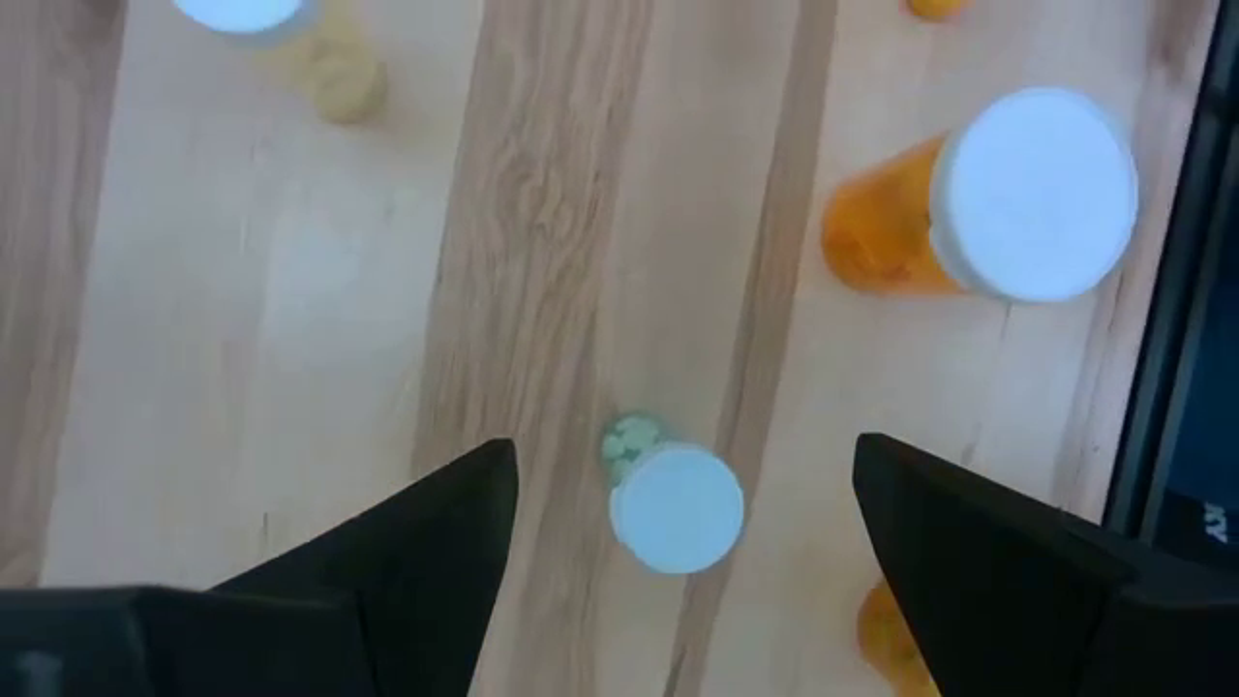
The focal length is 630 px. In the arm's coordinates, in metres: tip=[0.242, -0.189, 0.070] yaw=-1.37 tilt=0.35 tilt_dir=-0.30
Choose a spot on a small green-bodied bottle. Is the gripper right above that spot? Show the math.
Small green-bodied bottle: pixel (676, 508)
Spot straight below the gripper: (670, 453)
Gap right in the image ≈ 0.001 m
Gap up in the image ≈ -0.011 m
Image right, in the arm's axes = (cos(yaw), sin(yaw)) = (cos(-1.37), sin(-1.37)) = (0.199, -0.980)
Image up, in the arm's axes = (-sin(yaw), cos(yaw)) = (0.980, 0.199)
Move = gap right × image right + gap up × image up = 0.001 × (0.199, -0.980) + (-0.011) × (0.980, 0.199) = (-0.011, -0.003) m
New position = tip + move = (0.242, -0.189) + (-0.011, -0.003) = (0.231, -0.192) m
Length of the move = √((-0.011)² + (-0.003)²) = 0.011 m
Lined up (within 0.02 m)? 0.011 < 0.02, so yes
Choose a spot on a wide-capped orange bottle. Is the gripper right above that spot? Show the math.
Wide-capped orange bottle: pixel (1038, 194)
Spot straight below the gripper: (670, 453)
Gap right in the image ≈ 0.074 m
Gap up in the image ≈ 0.050 m
Image right, in the arm's axes = (cos(yaw), sin(yaw)) = (cos(-1.37), sin(-1.37)) = (0.199, -0.980)
Image up, in the arm's axes = (-sin(yaw), cos(yaw)) = (0.980, 0.199)
Move = gap right × image right + gap up × image up = 0.074 × (0.199, -0.980) + 0.050 × (0.980, 0.199) = (0.064, -0.063) m
New position = tip + move = (0.242, -0.189) + (0.064, -0.063) = (0.306, -0.252) m
Length of the move = √(0.064² + (-0.063)²) = 0.090 m
Lined up (within 0.02 m)? 0.090 ≥ 0.02, so no
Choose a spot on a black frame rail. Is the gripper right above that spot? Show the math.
Black frame rail: pixel (1181, 291)
Spot straight below the gripper: (670, 453)
Gap right in the image ≈ 0.191 m
Gap up in the image ≈ 0.036 m
Image right, in the arm's axes = (cos(yaw), sin(yaw)) = (cos(-1.37), sin(-1.37)) = (0.199, -0.980)
Image up, in the arm's axes = (-sin(yaw), cos(yaw)) = (0.980, 0.199)
Move = gap right × image right + gap up × image up = 0.191 × (0.199, -0.980) + 0.036 × (0.980, 0.199) = (0.073, -0.180) m
New position = tip + move = (0.242, -0.189) + (0.073, -0.180) = (0.315, -0.369) m
Length of the move = √(0.073² + (-0.180)²) = 0.194 m
Lined up (within 0.02 m)? 0.194 ≥ 0.02, so no
